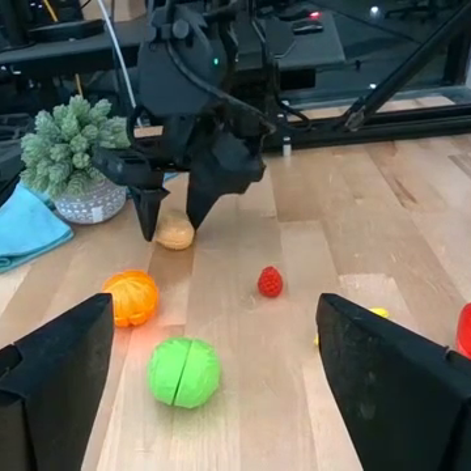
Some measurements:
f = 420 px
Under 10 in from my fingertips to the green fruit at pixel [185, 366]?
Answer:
yes
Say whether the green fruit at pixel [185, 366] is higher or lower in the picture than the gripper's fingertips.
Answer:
lower
